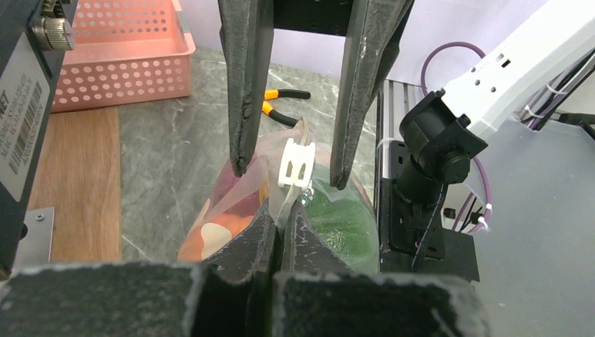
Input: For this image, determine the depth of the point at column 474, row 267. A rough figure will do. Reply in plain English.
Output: It's about 16 inches away.
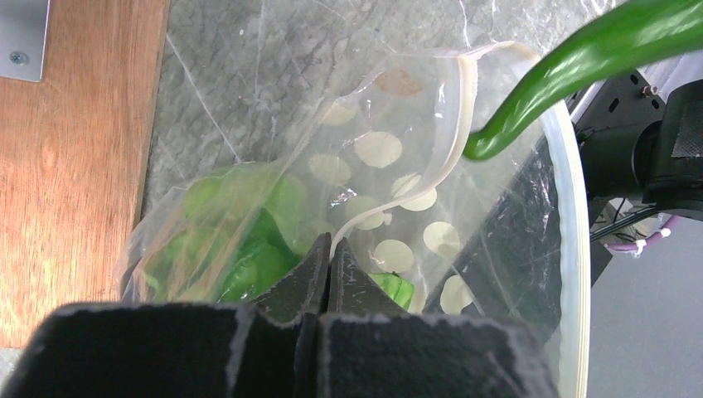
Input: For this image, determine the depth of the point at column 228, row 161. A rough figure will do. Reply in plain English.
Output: It's about 10 inches away.
